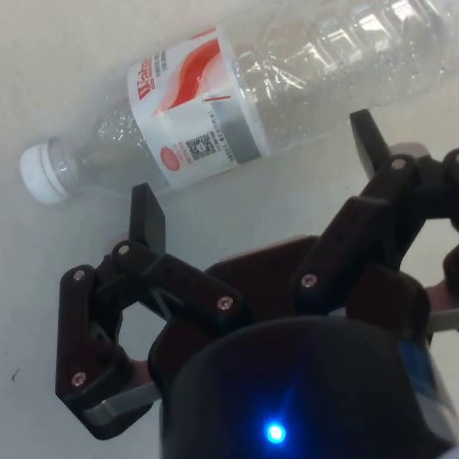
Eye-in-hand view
Quick check: width of the red-and-white label @ (184, 89)? Answer in centimetres. -> Around 4.7 centimetres.
How far does the camera sit from the bottle @ (261, 84)? Answer in centimetres. -> Around 25.2 centimetres.
Figure out whether the red-and-white label @ (184, 89) or the white cap @ (40, 178) is nearer the camera. -> The red-and-white label.
